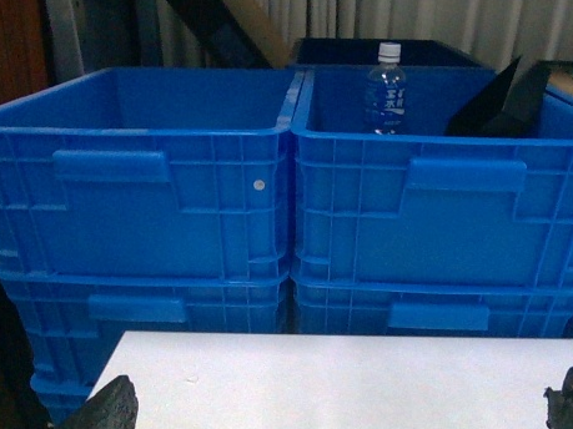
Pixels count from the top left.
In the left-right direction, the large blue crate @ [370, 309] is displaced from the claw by 6.3 cm right.
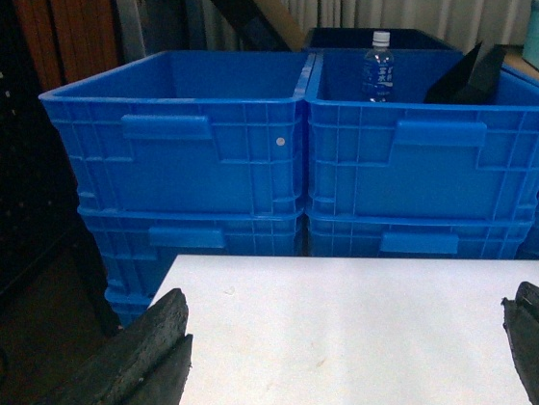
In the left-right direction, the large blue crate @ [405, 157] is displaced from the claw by 10.2 cm right.
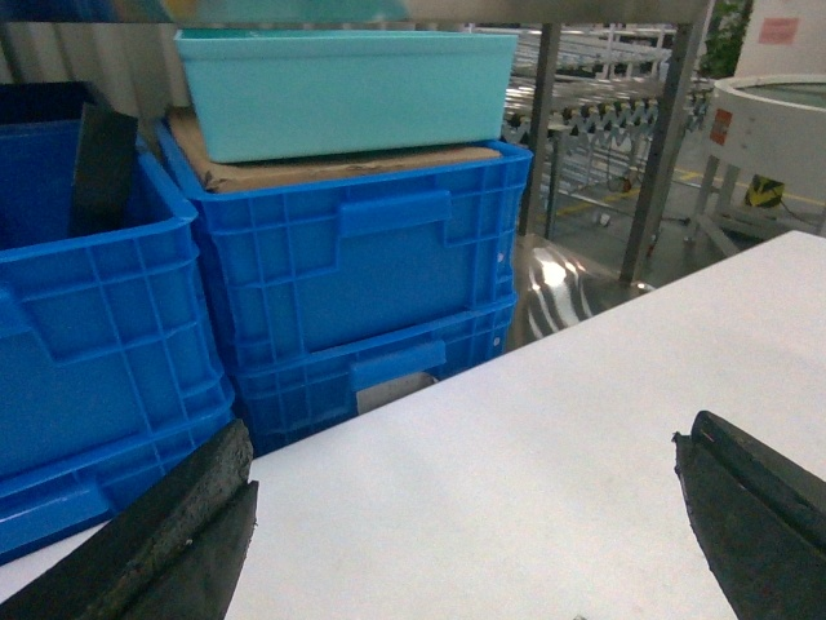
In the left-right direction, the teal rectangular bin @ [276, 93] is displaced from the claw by 13.2 cm left.
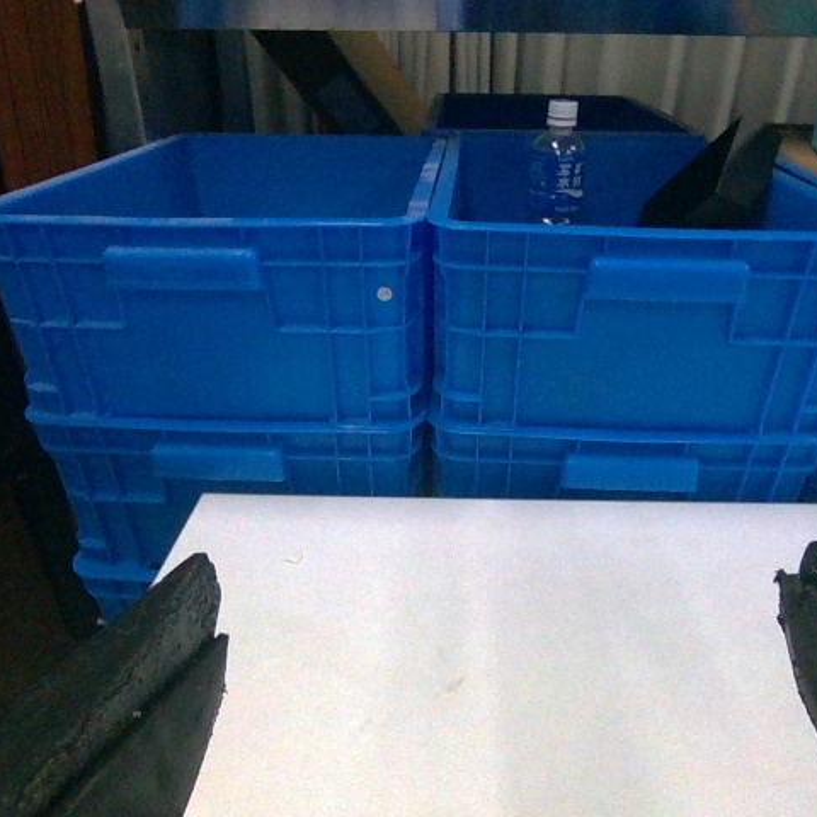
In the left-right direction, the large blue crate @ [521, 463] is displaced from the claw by 5.1 cm right.
